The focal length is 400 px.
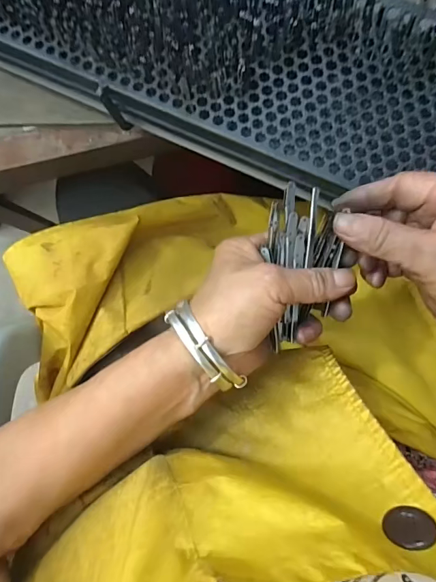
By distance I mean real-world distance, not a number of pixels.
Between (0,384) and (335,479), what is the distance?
26.6 cm

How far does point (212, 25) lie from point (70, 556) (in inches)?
14.16

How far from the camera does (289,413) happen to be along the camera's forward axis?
0.268m

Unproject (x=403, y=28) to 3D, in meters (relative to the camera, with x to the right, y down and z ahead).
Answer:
(0.130, -0.183, 0.288)

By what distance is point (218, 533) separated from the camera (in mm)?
185

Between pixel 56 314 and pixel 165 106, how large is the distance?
0.198 m

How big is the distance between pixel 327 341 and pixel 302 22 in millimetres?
245

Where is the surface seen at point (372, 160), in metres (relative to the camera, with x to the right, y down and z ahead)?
(0.111, -0.091, 0.289)

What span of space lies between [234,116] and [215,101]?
1.9cm

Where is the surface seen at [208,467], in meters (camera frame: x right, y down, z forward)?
(-0.005, 0.098, 0.217)

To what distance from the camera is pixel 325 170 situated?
29.4 centimetres

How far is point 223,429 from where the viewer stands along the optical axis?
0.908 ft

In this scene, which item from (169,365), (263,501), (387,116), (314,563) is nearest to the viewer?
(314,563)

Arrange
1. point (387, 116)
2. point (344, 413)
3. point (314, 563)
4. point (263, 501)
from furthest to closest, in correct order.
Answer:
point (387, 116), point (344, 413), point (263, 501), point (314, 563)

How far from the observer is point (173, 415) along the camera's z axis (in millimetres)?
233

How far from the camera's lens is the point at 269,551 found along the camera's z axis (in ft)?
0.557

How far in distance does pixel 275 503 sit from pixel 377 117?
262 mm

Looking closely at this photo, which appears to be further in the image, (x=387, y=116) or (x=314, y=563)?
(x=387, y=116)

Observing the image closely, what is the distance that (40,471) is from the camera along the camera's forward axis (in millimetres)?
217

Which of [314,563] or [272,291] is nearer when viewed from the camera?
[314,563]

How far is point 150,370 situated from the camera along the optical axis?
0.718 feet

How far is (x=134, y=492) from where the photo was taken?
8.84 inches
